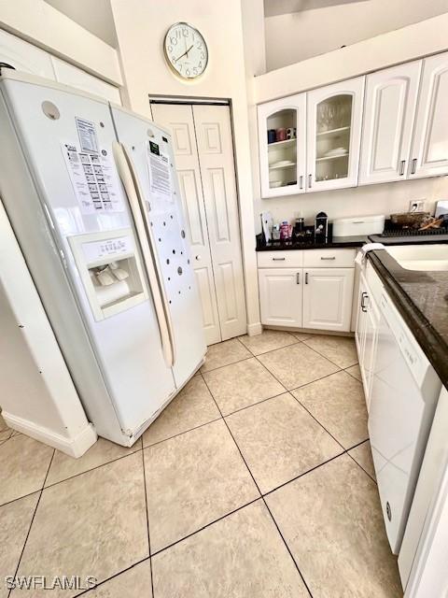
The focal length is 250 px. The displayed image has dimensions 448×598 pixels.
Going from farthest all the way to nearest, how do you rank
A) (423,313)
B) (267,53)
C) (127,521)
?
(267,53)
(127,521)
(423,313)

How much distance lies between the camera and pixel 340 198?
7.93ft

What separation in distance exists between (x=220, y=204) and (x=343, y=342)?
5.41 ft

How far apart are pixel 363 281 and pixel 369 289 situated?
24cm

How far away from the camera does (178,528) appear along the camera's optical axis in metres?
1.05

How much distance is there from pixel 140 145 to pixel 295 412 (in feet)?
5.89

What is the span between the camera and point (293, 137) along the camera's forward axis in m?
2.18

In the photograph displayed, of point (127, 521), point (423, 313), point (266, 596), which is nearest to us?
point (423, 313)

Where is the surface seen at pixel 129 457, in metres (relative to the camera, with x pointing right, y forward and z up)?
(-0.53, 1.38, -0.89)

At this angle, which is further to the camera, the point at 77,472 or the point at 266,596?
the point at 77,472

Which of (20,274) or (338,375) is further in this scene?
(338,375)

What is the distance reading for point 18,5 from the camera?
3.66 ft

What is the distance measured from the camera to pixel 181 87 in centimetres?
174

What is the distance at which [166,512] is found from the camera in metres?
1.11

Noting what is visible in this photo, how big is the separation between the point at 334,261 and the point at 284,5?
228 centimetres

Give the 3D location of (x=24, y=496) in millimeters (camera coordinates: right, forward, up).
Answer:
(-1000, 1234, -990)

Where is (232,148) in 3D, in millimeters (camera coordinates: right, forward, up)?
(73, 2016, 1235)

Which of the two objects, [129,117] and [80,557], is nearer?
[80,557]

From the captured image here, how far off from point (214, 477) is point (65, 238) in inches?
51.5

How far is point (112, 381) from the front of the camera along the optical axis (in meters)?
1.22

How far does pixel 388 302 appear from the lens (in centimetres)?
95

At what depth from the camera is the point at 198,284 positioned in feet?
7.22

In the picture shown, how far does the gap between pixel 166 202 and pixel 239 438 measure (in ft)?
4.81
